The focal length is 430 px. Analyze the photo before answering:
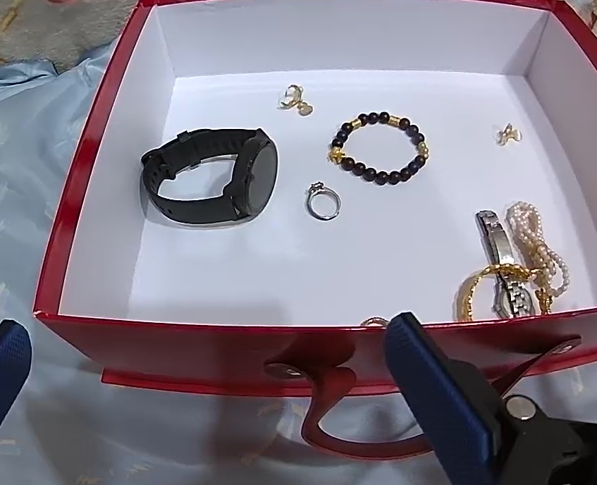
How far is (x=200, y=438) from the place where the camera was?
0.639ft

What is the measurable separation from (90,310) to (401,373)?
0.451 ft

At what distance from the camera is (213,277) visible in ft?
0.791

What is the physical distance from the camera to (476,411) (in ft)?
0.253

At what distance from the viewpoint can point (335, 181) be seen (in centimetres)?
27.5

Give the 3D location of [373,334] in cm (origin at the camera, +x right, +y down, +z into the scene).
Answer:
(2.5, 3.0, 14.0)

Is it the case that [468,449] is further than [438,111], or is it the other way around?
[438,111]

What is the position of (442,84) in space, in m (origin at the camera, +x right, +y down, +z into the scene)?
(0.122, -0.122, 0.323)

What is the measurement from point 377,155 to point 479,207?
7.8 cm

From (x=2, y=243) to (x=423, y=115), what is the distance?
0.314m

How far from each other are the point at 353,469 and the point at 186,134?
213 mm

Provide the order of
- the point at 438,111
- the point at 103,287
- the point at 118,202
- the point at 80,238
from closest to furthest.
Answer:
the point at 80,238
the point at 103,287
the point at 118,202
the point at 438,111

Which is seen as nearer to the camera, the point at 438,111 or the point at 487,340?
the point at 487,340

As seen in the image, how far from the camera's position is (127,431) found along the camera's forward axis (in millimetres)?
192

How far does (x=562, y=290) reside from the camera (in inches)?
9.39

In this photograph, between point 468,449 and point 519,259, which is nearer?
point 468,449

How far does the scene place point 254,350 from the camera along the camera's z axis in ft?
0.504

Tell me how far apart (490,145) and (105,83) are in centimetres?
26.2

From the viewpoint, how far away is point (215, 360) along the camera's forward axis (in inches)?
6.58

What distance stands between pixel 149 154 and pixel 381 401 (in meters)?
0.195

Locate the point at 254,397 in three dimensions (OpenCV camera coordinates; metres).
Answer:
(-0.019, 0.079, 0.210)

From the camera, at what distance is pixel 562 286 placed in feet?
0.785

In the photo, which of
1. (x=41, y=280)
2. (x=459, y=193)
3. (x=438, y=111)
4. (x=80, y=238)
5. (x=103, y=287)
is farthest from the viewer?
(x=438, y=111)
